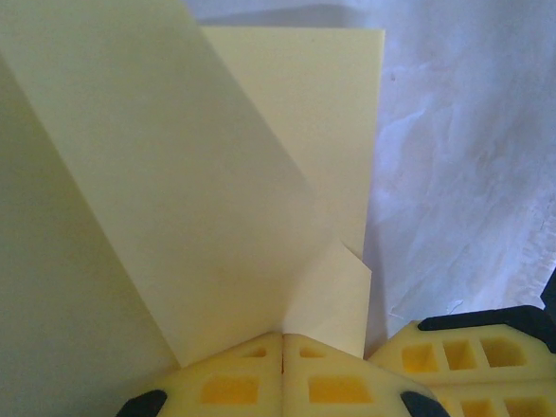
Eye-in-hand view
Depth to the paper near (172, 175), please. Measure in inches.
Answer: 2.5 in
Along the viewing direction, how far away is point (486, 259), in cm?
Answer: 18.1 cm
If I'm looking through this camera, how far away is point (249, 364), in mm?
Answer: 74 mm
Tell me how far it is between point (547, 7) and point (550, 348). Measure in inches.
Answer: 5.0 in
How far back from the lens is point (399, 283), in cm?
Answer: 12.8 cm
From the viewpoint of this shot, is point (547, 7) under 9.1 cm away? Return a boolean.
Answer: false
